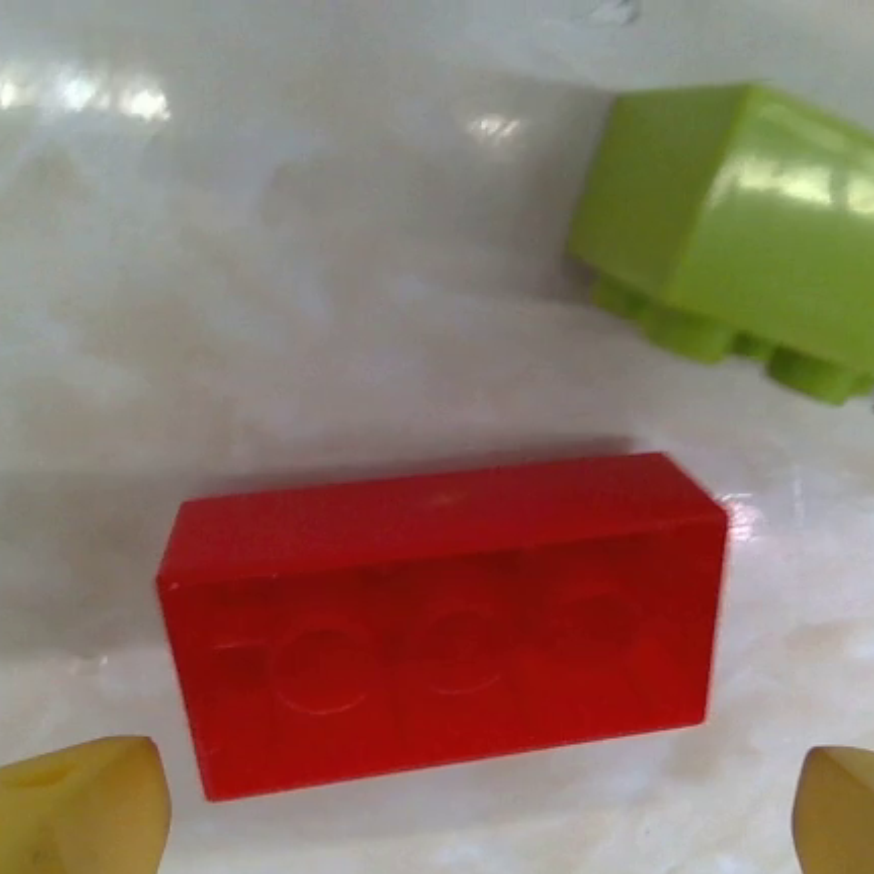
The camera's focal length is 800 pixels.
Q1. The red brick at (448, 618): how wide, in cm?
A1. 4 centimeters

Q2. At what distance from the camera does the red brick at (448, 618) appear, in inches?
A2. 4 inches

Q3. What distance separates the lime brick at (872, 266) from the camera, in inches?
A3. 3 inches

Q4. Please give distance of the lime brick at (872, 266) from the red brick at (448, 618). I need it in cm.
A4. 6 centimeters

